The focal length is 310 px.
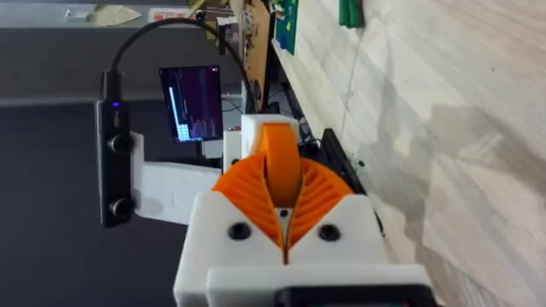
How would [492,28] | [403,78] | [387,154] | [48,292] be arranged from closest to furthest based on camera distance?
[492,28] < [403,78] < [387,154] < [48,292]

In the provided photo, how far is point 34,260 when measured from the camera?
100.63 inches

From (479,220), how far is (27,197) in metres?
3.717

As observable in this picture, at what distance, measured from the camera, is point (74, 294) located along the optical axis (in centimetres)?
242.2

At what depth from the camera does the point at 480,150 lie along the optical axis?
0.805ft

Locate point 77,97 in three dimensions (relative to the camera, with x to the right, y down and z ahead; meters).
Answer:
(-2.652, -0.683, 4.147)

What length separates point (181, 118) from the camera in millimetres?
2744

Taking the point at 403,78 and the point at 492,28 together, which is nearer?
the point at 492,28

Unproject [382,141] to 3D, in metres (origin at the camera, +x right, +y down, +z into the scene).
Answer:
(0.129, -0.008, 0.379)

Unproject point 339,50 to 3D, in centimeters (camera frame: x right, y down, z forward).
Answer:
(9.5, -15.0, 47.5)

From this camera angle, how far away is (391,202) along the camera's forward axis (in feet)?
1.220

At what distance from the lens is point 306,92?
639mm

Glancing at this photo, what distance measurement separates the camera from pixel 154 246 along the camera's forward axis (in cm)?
280.3

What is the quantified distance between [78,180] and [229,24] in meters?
2.188

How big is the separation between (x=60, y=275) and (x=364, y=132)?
2978 millimetres

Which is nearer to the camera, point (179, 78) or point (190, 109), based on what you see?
point (179, 78)

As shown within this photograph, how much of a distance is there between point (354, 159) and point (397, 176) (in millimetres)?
106

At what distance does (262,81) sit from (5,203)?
9.334ft

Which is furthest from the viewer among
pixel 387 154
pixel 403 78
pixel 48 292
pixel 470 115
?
pixel 48 292

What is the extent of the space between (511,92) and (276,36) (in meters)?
0.674

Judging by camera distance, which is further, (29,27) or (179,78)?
(29,27)

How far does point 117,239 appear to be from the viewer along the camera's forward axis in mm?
2793

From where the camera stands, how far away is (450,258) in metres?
0.285
